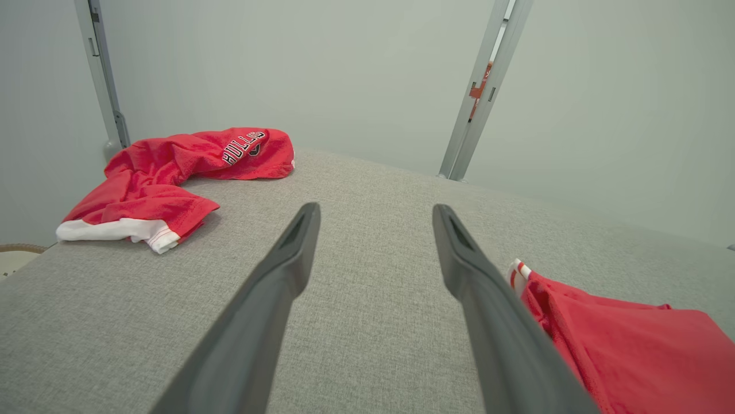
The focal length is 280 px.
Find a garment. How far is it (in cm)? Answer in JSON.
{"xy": [139, 207], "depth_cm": 24.5}
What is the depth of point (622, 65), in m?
0.64
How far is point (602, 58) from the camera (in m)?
0.64
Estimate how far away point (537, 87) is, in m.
0.69
